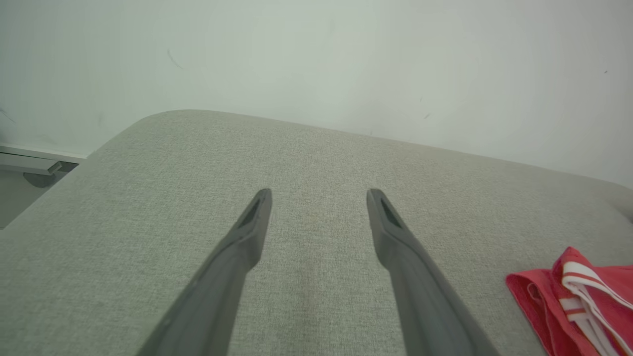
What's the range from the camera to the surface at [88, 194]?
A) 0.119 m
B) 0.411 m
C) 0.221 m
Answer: C
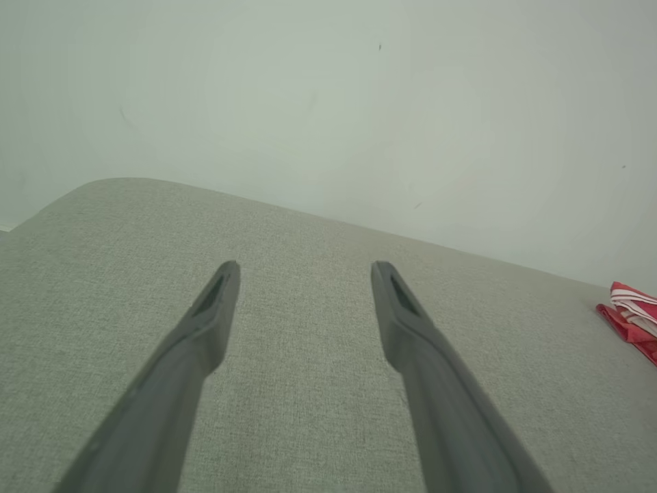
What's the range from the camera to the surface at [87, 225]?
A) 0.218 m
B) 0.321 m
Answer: B
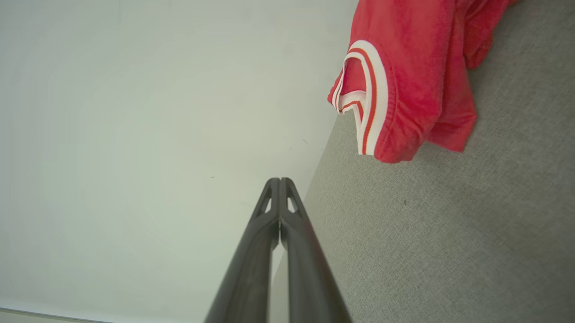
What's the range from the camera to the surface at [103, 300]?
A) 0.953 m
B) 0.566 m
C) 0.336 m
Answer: A
